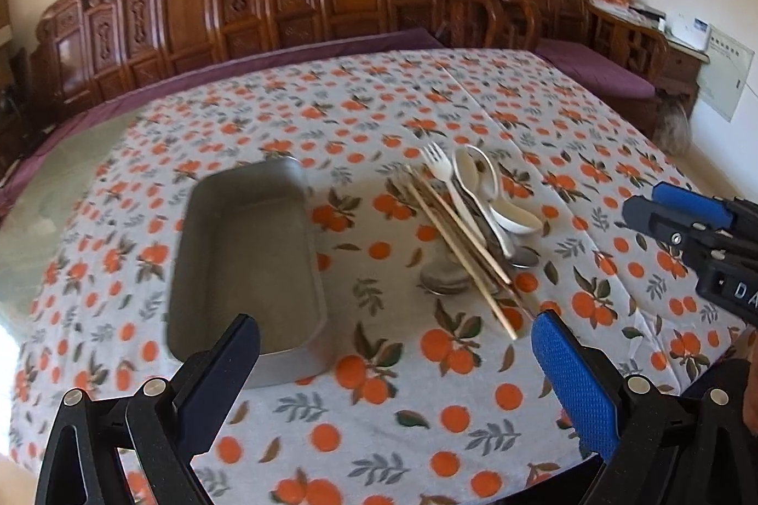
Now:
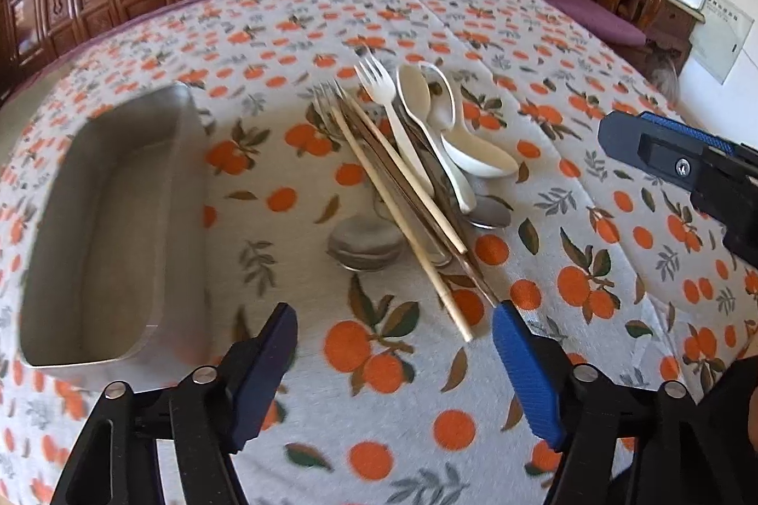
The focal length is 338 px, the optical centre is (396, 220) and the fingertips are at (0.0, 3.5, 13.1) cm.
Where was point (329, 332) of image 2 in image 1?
[424, 337]
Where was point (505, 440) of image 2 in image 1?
[542, 403]
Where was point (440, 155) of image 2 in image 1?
[488, 219]
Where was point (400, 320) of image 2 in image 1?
[469, 328]
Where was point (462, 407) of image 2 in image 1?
[512, 382]
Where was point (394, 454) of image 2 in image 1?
[470, 413]
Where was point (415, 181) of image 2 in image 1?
[473, 237]
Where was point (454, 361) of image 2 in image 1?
[506, 352]
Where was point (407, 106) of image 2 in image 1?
[462, 182]
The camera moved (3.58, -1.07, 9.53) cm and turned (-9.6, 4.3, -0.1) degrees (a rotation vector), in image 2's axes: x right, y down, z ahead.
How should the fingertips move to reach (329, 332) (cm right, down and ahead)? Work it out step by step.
Match in image 1: (424, 337)
Lens distortion: small
Without the rotation = (424, 337) rotated by (9.6, -4.3, 0.1) degrees = (398, 276)
Parallax in x = 398 − 329 = 69 px
Pixels from centre = 398 − 396 = 2 px
Depth = (focal length × move right − pixels from centre × move ahead) / parallax = (338 × 3.58 − 2 × 9.53) / 69 = (1210.04 − 19.06) / 69 = 1190.98 / 69 = 17.3 cm
Right of the camera ≈ -3.6 cm
Down from the camera ≈ 6.0 cm
From the fingertips = (right, down, depth) − fingertips = (-3.6, 6.0, 17.3) − (0.0, 3.5, 13.1) = (-3.6, 2.5, 4.2) cm
Between the fingers? no
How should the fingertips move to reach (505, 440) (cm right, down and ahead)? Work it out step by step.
Match in image 1: (542, 403)
Lens distortion: large, but it mostly cancels out here
Without the rotation = (542, 403) rotated by (9.6, -4.3, 0.1) degrees = (504, 332)
Parallax in y = 332 − 440 = -108 px
Pixels from centre = 332 − 220 = 112 px
Depth = (focal length × move down − pixels from centre × move ahead) / parallax = (338 × (-1.07) − 112 × 9.53) / (-108) = (-361.66 − 1067.36) / (-108) = -1429.02 / (-108) = 13.2 cm
Right of the camera ≈ 5.3 cm
Down from the camera ≈ 10.6 cm
From the fingertips = (right, down, depth) − fingertips = (5.3, 10.6, 13.2) − (0.0, 3.5, 13.1) = (5.3, 7.1, 0.1) cm
Between the fingers? no
